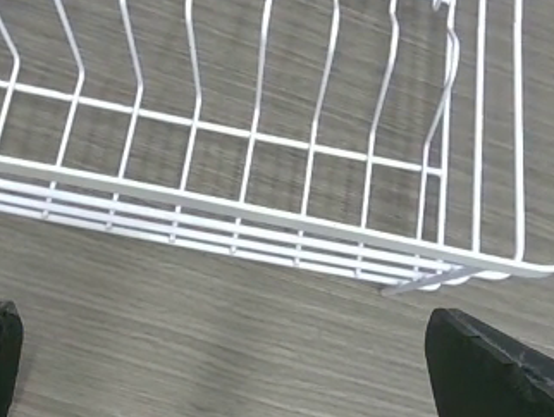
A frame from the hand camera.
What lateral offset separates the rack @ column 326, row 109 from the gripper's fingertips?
4.9 centimetres to the right

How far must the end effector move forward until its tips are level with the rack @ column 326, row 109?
21.4 centimetres

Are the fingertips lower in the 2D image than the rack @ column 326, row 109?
yes

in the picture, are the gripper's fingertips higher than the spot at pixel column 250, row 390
yes

